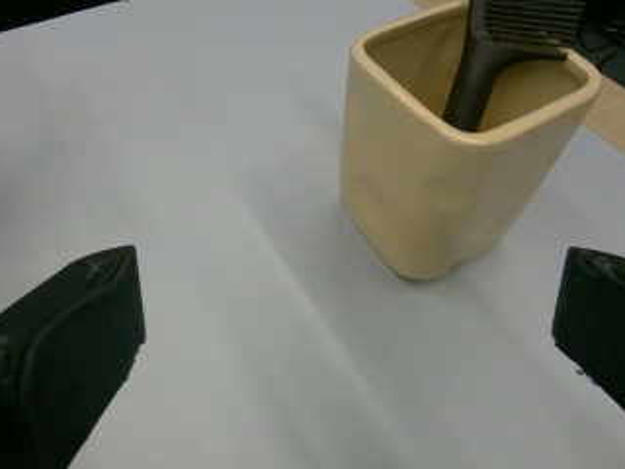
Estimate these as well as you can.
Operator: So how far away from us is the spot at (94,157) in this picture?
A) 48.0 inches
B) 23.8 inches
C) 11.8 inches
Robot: C
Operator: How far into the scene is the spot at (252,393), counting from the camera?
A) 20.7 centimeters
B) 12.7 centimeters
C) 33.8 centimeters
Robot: A
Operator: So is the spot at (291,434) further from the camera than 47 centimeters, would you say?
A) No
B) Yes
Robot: A
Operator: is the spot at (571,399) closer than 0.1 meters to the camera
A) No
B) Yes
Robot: A
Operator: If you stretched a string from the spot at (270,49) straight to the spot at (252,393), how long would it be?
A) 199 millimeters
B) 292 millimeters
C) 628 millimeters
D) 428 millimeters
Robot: B
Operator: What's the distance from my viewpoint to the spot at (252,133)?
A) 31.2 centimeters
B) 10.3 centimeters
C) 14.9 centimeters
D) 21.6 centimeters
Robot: A
